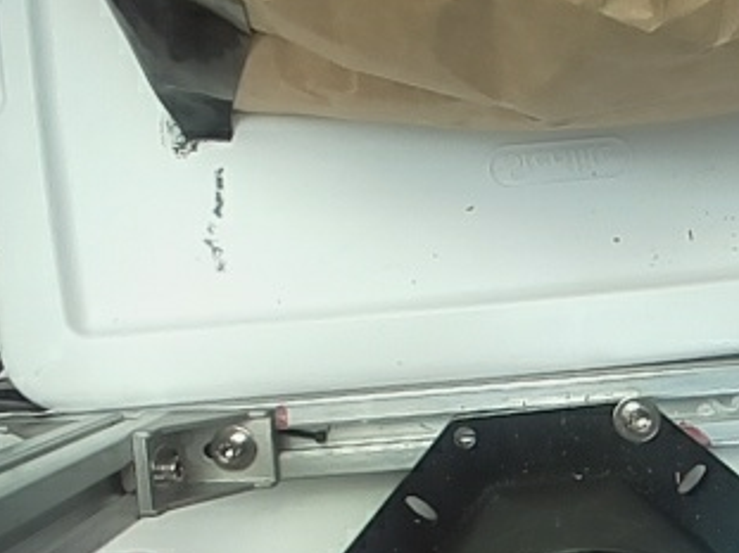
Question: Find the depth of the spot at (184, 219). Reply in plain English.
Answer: Seen from the camera, the spot at (184, 219) lies at a depth of 12.2 inches.

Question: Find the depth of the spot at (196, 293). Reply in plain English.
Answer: Seen from the camera, the spot at (196, 293) lies at a depth of 12.0 inches.

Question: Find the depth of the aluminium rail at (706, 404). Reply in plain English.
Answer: Seen from the camera, the aluminium rail at (706, 404) lies at a depth of 10.6 inches.

